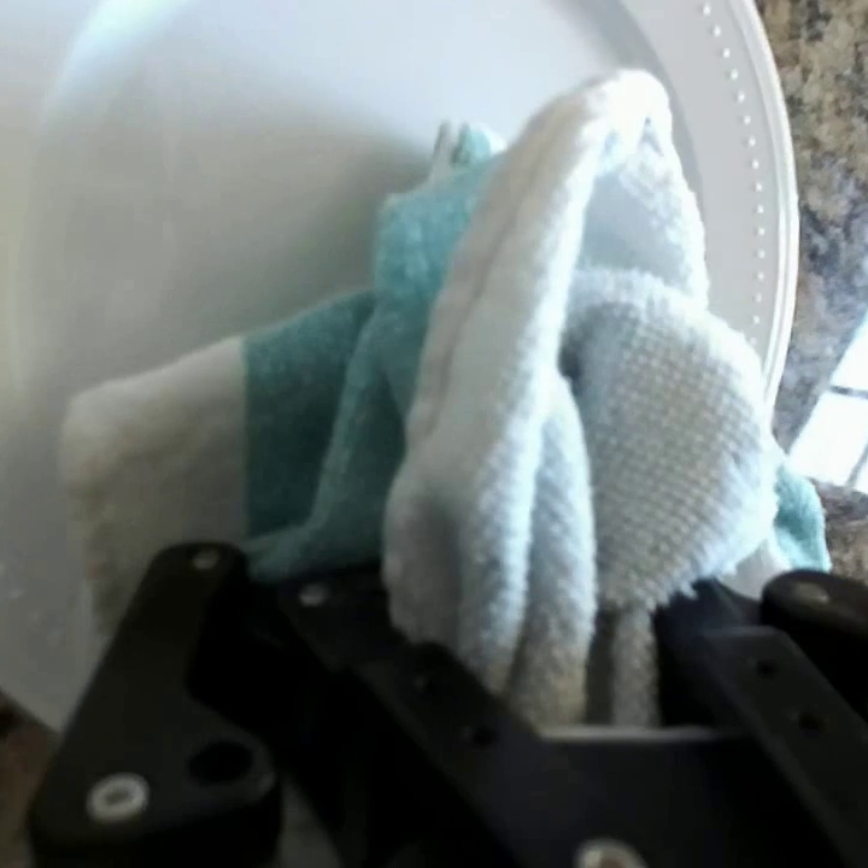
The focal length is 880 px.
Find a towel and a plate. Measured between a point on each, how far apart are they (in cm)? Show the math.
Towel: at (490, 426), depth ≈ 10.0 cm
Plate: at (110, 166), depth ≈ 13.9 cm
Offset across the image ≈ 6.9 cm
Depth offset = 13.9 - 10.0 = 3.9 cm
Straight-line distance = √(offset across the image² + depth offset²) = √(6.9² + 3.9²) = 7.9 cm
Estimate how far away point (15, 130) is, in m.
0.131
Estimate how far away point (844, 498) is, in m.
0.243
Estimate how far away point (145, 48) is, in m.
0.137
